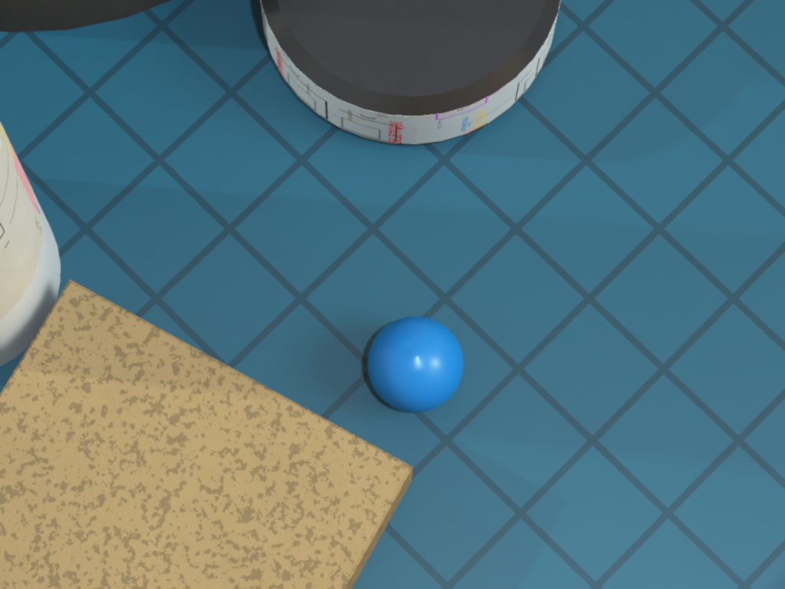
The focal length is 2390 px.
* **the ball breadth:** 2.6 cm
